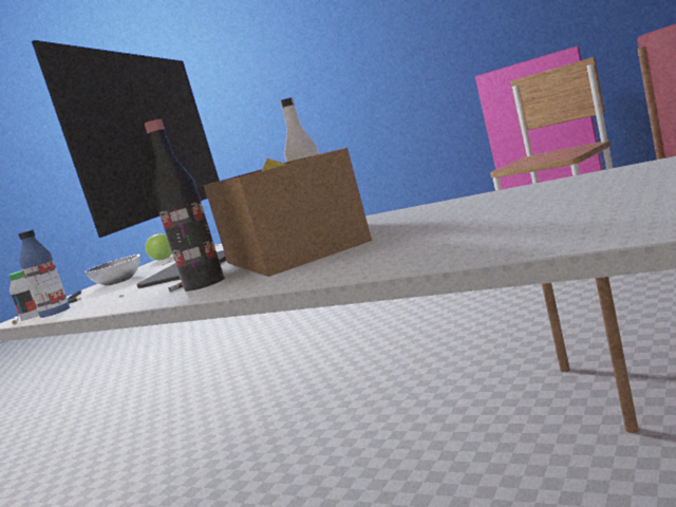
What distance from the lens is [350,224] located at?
3.569ft

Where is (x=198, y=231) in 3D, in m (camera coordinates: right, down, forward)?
(-0.245, -0.038, 1.089)

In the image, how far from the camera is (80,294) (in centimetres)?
145.1

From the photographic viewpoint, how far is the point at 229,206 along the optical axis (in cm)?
112.9

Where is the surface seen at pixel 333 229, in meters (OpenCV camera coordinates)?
(-0.008, -0.041, 1.076)

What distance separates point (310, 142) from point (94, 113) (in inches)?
17.49

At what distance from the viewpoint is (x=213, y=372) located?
263.2 cm

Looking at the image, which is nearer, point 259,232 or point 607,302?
point 259,232

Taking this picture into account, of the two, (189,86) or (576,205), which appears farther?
(189,86)

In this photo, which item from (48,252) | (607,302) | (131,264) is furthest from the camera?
(131,264)

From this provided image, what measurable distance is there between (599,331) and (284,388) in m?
1.082

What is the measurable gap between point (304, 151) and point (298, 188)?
32.4 cm

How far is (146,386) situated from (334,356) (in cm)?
88.0

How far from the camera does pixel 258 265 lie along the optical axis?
1.076 metres

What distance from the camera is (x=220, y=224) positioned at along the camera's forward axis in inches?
49.33

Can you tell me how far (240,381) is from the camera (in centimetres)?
242.8

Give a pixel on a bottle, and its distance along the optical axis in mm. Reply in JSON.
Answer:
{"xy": [183, 216], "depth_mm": 1076}

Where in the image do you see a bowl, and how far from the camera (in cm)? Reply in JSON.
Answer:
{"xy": [114, 271], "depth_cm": 143.0}

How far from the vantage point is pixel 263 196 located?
3.359 ft
